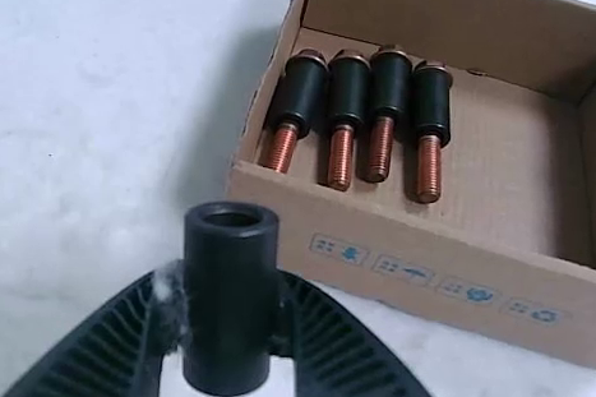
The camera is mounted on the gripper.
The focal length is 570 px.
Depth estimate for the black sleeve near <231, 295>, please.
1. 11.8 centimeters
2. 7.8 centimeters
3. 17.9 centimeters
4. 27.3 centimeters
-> 1
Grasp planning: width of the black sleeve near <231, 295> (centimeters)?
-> 2.1 centimeters
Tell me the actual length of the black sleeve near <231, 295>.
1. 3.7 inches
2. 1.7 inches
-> 2
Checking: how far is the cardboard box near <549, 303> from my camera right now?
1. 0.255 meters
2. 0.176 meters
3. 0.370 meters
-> 2
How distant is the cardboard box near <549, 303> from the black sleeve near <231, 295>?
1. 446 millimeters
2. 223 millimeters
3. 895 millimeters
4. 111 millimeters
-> 4
